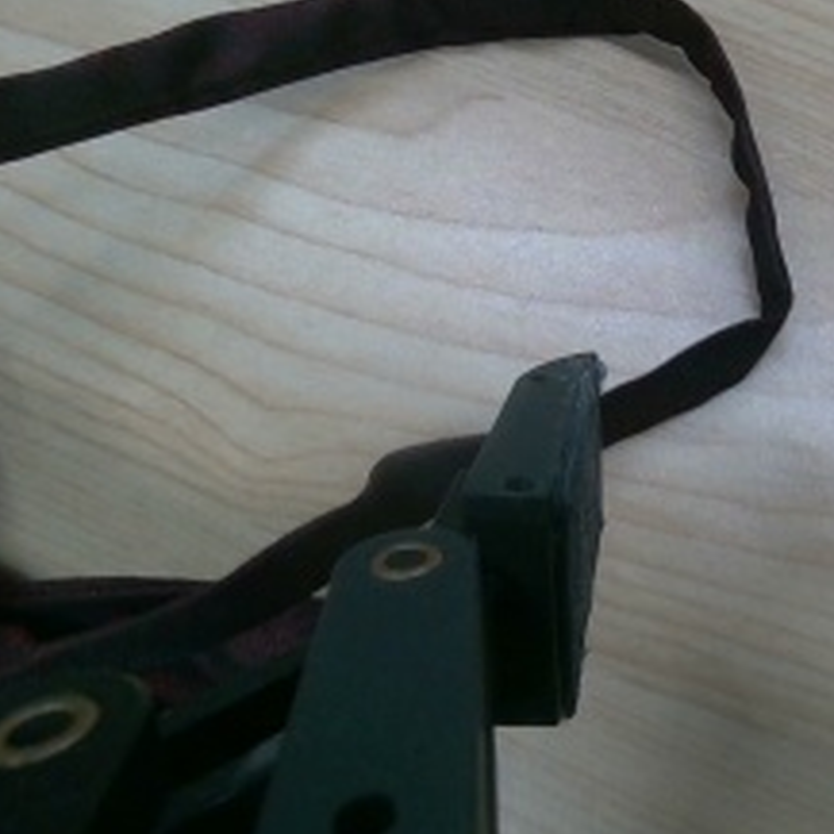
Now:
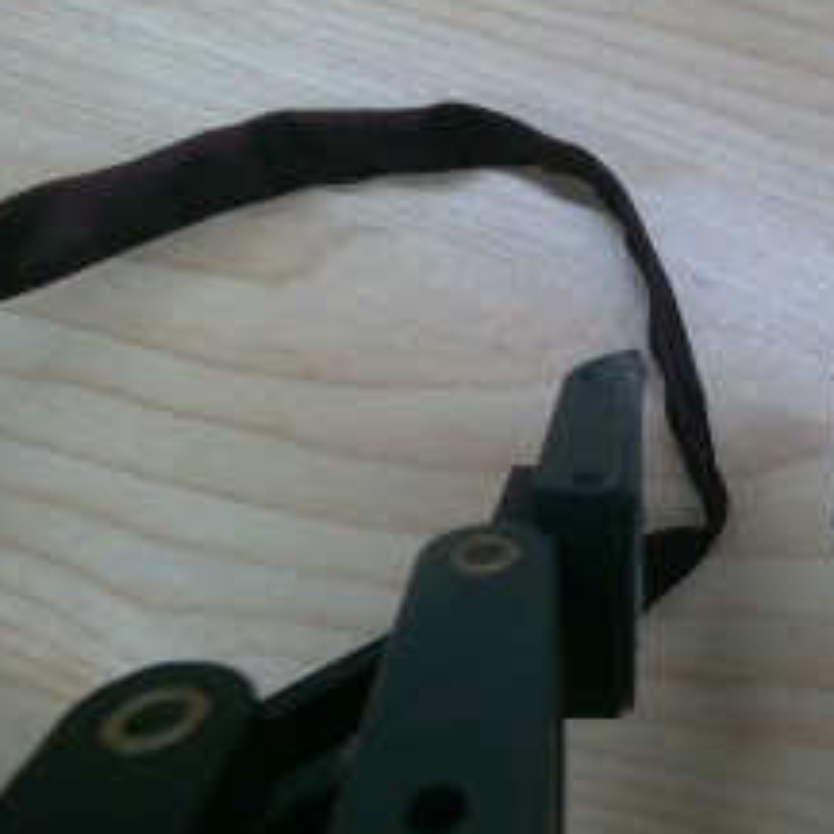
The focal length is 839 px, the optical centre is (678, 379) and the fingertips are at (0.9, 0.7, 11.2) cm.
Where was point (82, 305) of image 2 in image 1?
[234, 145]
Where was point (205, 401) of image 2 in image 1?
[333, 231]
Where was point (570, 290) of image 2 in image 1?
[661, 154]
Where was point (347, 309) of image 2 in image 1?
[465, 162]
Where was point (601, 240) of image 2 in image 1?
[692, 111]
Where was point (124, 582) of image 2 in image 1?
[244, 381]
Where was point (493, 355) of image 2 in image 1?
[590, 206]
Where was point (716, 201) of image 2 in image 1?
[796, 89]
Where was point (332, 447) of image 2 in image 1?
[441, 276]
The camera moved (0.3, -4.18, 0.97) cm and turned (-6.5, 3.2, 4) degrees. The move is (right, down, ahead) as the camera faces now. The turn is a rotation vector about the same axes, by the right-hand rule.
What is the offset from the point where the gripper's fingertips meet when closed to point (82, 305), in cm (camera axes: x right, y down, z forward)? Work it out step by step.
Match in image 1: (234, 145)
Lens distortion: small
With the camera's turn undone = (234, 145) rotated by (6.5, -3.2, -4) degrees = (134, 65)
Disparity in y = 65 − 305 = -240 px
Pixels from centre = 65 − 379 = -314 px
Depth = (focal length × move down − pixels from centre × move ahead) / disparity = (839 × (-4.18) − (-314) × 0.97) / (-240) = (-3507.02 − (-304.58)) / (-240) = -3202.44 / (-240) = 13.3 cm
Right of the camera ≈ -9.6 cm
Down from the camera ≈ -1.2 cm
From the fingertips = (right, down, depth) − fingertips = (-9.6, -1.2, 13.3) − (0.9, 0.7, 11.2) = (-10.5, -1.9, 2.1) cm
Is that point where the fingertips would close? no
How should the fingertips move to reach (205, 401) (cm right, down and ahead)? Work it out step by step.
Match in image 1: (333, 231)
Lens distortion: small
With the camera's turn undone = (333, 231) rotated by (6.5, -3.2, -4) degrees = (254, 153)
Disparity in y = 153 − 401 = -248 px
Pixels from centre = 153 − 379 = -226 px
Depth = (focal length × move down − pixels from centre × move ahead) / disparity = (839 × (-4.18) − (-226) × 0.97) / (-248) = (-3507.02 − (-219.22)) / (-248) = -3287.8 / (-248) = 13.3 cm
Right of the camera = (x − centre x) × depth / focal length = (205 − 678) × 13.3 / 839 = -7.5 cm
Down from the camera = (y − centre y) × depth / focal length = (401 − 379) × 13.3 / 839 = 0.3 cm
From the fingertips = (right, down, depth) − fingertips = (-7.5, 0.3, 13.3) − (0.9, 0.7, 11.2) = (-8.4, -0.4, 2.1) cm
Is that point where the fingertips would close? no
